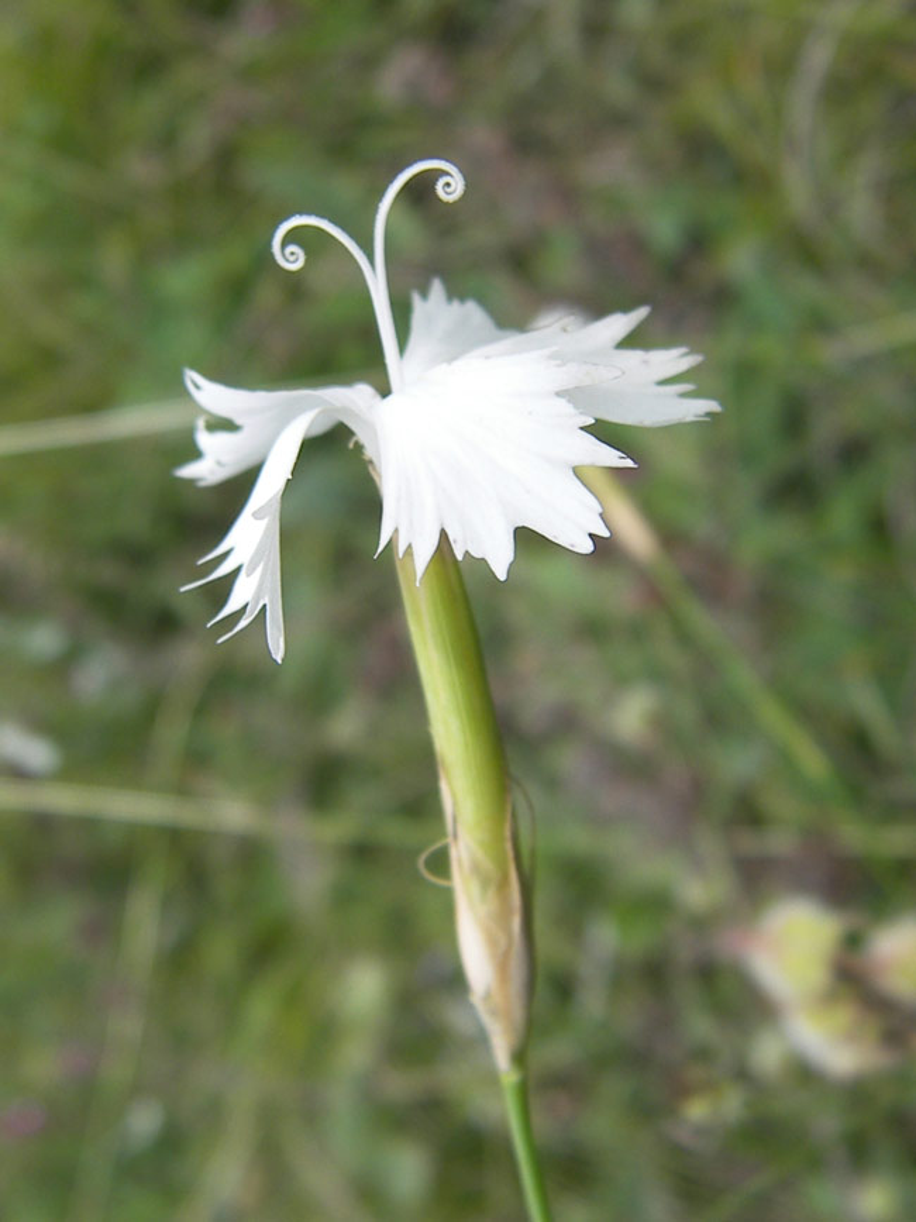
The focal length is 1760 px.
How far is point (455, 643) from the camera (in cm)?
10.0
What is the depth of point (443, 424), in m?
0.096
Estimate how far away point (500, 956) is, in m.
0.110
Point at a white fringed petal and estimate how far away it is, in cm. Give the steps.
Location: (486, 460)
Edge pixels: (379, 468), (630, 460)
Apparent span = sqrt((630 - 379)**2 + (468 - 460)**2) = 251 px
Physical span ~ 1.3 cm
Depth = focal length * physical span / apparent span = 1760 * 1.3 / 251 = 9.1 cm
